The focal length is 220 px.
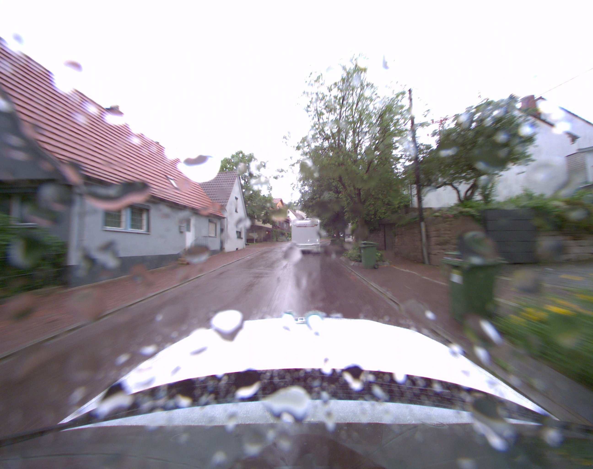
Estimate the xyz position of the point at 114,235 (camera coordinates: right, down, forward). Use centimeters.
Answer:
(-650, 7, 774)

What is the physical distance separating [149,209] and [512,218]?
49.9 feet

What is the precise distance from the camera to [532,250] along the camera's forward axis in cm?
908

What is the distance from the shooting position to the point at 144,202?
919 centimetres

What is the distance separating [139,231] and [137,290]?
3590 mm

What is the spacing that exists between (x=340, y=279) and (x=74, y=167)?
8.62 metres

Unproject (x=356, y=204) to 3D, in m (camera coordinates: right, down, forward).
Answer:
(3.06, -1.56, 12.26)

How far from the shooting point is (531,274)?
6.84 m

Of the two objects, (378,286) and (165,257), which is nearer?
(378,286)

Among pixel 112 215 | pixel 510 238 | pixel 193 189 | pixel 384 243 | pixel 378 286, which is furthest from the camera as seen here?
pixel 384 243

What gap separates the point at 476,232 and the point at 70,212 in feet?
47.7

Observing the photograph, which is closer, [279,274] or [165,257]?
[279,274]

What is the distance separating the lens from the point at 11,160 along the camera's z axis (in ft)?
21.0

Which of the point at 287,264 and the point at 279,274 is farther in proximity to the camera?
the point at 287,264

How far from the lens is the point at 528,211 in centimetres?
914

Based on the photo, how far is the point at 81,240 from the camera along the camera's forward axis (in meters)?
6.63

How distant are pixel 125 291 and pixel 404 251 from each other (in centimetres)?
1271

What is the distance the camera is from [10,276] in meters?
5.30

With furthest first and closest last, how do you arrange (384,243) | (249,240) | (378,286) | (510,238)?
(249,240) > (384,243) > (510,238) > (378,286)

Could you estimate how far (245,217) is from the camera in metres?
23.0

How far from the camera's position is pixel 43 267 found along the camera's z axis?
5893mm

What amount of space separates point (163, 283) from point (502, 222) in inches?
516

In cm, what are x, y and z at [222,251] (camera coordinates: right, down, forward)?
(-597, 139, 1691)
